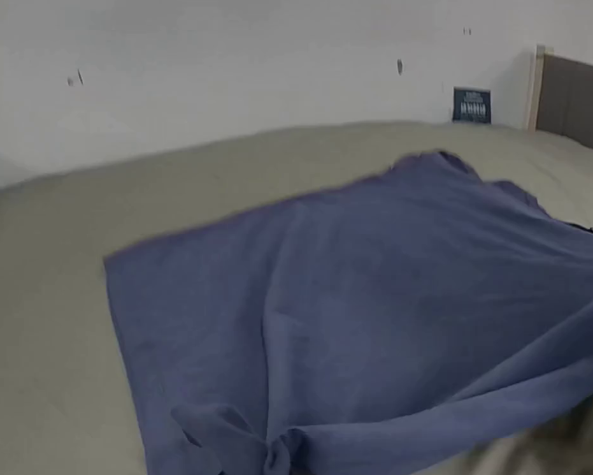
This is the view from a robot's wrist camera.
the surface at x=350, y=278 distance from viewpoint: 0.35 m
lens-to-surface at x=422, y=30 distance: 1.05 m
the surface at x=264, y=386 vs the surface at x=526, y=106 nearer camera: the surface at x=264, y=386
